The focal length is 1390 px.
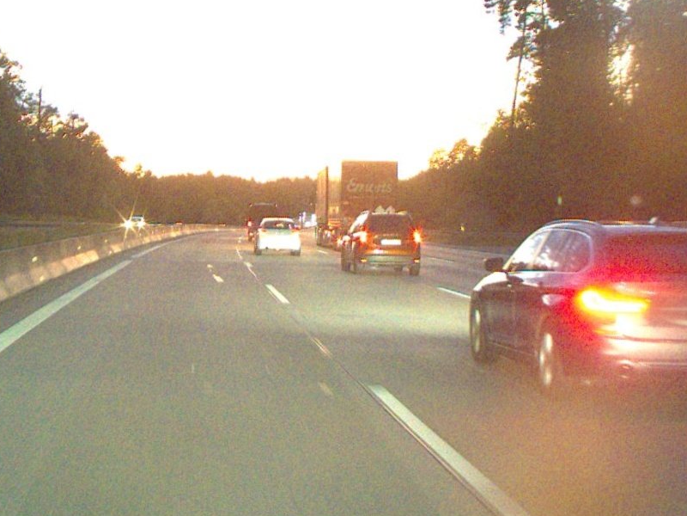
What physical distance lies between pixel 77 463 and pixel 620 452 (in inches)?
136

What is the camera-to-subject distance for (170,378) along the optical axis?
12.1 m

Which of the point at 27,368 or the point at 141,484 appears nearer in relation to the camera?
the point at 141,484

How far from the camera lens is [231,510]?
6.83 meters

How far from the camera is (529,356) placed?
540 inches

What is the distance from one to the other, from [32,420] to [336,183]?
56.0 metres

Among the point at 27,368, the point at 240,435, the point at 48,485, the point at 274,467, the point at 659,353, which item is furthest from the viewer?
the point at 27,368

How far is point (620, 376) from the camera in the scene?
34.5 ft

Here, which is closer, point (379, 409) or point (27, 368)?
point (379, 409)

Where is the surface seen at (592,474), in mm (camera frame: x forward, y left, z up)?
(8157, -1417, -1176)

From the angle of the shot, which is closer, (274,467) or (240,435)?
(274,467)

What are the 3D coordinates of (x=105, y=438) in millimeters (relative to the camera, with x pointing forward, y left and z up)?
(8983, 1551, -1117)

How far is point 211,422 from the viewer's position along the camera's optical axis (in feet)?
32.0

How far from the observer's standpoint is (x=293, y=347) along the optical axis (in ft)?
50.1

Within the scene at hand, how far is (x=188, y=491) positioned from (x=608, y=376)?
4339mm

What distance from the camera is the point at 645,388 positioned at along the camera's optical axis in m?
10.4

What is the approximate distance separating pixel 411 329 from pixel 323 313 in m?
2.70

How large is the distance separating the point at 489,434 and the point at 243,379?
329 centimetres

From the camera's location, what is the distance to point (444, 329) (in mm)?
17929

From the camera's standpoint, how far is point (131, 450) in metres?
8.48

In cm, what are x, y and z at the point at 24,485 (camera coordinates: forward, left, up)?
(733, 170, -116)

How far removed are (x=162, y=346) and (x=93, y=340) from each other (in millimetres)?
1012

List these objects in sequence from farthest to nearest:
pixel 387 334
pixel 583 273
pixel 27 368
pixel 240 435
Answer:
pixel 387 334 > pixel 27 368 > pixel 583 273 > pixel 240 435
